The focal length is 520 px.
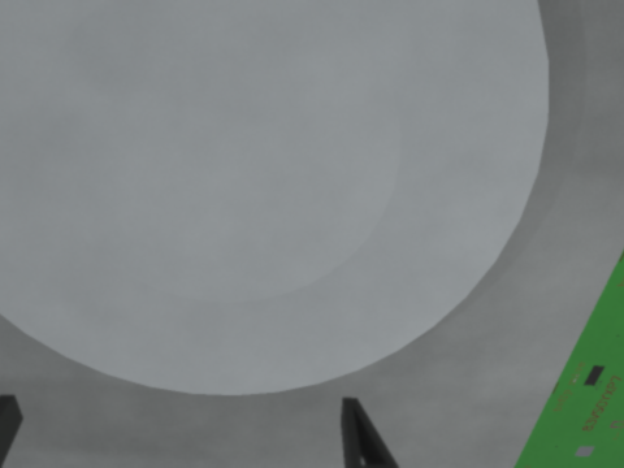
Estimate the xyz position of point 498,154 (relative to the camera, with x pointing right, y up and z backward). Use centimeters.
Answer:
(7.6, 3.3, -21.9)

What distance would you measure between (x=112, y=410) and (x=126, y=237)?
0.125m

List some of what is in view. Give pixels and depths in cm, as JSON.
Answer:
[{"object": "plate", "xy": [216, 170], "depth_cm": 22.2}]

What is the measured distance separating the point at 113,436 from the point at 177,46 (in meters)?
0.237

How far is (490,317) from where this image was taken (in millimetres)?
283

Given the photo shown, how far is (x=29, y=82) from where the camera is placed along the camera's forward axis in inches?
7.64

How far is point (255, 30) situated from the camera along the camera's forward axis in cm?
19.3

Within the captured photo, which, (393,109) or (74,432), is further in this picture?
(74,432)

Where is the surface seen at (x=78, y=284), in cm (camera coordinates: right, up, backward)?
(-11.0, -2.4, -24.0)

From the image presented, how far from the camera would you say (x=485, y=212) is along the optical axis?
0.233 meters

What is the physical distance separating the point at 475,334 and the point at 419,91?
0.473 ft

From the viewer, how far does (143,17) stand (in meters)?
0.187

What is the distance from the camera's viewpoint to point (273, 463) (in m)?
0.336

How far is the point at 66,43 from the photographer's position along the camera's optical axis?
0.190m

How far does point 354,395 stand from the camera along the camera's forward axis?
308mm

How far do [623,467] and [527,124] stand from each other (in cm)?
154.4
